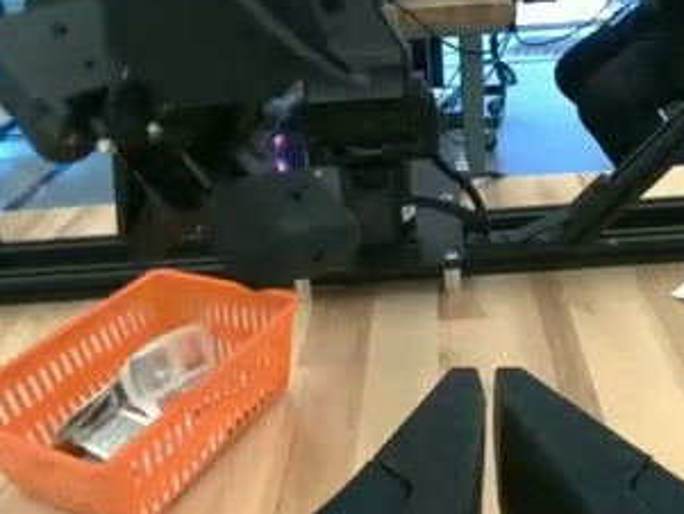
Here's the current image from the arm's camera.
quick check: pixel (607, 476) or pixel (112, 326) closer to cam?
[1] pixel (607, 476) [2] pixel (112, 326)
1
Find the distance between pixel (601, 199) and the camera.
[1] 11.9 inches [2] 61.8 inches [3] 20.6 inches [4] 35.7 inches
3
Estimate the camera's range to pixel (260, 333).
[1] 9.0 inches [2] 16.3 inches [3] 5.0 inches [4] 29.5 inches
2
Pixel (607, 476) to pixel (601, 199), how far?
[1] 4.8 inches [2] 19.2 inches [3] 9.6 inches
2
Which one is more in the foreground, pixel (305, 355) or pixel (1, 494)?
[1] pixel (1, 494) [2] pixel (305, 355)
1
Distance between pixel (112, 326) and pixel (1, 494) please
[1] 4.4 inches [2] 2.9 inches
1
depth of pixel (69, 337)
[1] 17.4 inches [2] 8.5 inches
1
